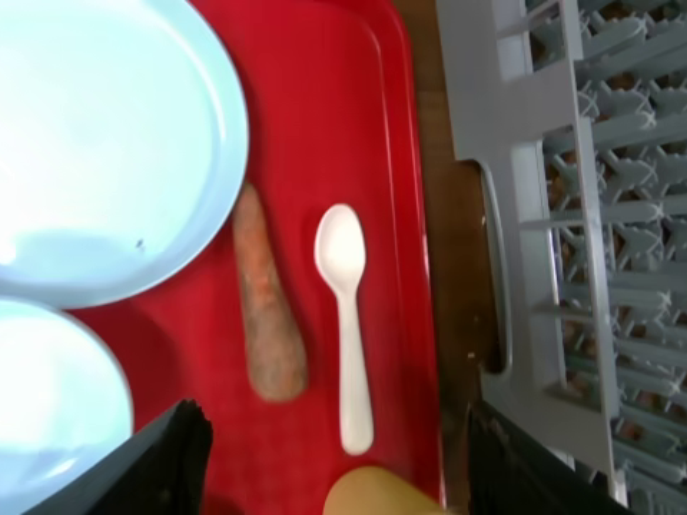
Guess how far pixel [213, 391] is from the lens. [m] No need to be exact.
Its depth is about 0.27 m.

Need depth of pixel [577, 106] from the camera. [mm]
About 235 mm.

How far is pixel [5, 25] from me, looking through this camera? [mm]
Approximately 232 mm.

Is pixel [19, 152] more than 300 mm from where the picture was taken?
No.

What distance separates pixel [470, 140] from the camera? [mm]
It's about 309 mm away.

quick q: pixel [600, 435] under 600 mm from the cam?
Yes.

